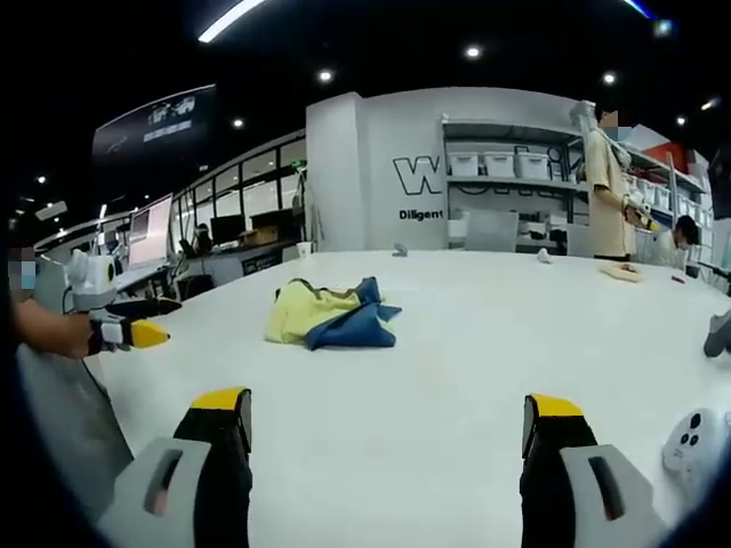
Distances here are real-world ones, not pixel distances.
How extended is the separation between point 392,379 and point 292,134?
4292 mm

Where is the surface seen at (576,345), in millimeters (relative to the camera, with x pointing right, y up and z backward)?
(294, -88, -264)

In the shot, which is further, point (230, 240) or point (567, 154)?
point (230, 240)

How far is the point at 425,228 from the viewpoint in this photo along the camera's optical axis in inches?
107.95

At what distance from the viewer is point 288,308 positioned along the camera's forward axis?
0.406 meters

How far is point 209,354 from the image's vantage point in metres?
0.314

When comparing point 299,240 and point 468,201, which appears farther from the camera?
point 299,240

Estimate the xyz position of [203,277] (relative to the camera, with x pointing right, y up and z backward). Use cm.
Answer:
(-199.1, 9.9, -221.2)

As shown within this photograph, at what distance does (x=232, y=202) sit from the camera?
4075 mm

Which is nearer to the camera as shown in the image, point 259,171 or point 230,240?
point 230,240

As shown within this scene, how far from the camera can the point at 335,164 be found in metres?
2.565

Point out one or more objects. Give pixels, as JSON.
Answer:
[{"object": "white controller", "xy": [693, 441]}]

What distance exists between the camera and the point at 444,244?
271.7 cm

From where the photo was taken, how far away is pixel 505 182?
179.5 centimetres

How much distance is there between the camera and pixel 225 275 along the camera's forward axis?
2.196 m

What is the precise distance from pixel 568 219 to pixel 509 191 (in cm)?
78.2

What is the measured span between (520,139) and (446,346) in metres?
2.798

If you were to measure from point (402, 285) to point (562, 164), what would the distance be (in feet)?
9.446
